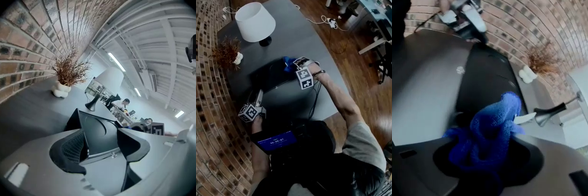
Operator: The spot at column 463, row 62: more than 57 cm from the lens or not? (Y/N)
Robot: N
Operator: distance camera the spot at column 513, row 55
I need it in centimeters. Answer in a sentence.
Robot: The spot at column 513, row 55 has a depth from the camera of 55.6 cm.
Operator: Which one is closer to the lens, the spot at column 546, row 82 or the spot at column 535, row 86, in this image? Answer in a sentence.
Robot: Of the spot at column 546, row 82 and the spot at column 535, row 86, the camera is closer to the spot at column 535, row 86.
